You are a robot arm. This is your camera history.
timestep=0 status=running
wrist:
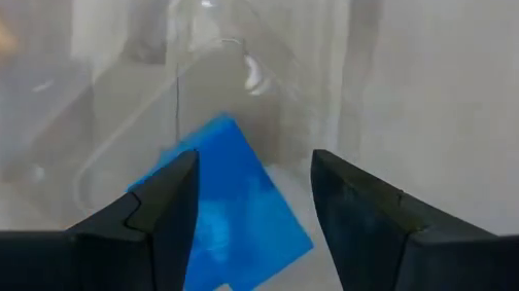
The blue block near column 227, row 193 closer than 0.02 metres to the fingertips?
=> no
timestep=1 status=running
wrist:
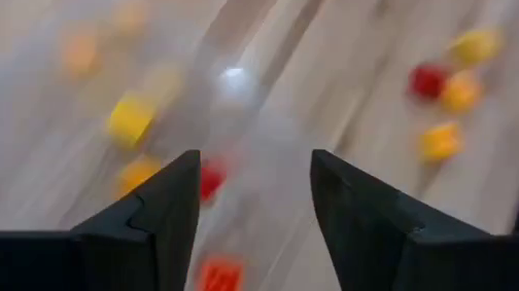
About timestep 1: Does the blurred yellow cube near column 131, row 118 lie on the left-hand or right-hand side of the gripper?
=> left
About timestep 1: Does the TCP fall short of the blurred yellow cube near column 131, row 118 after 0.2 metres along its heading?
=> no
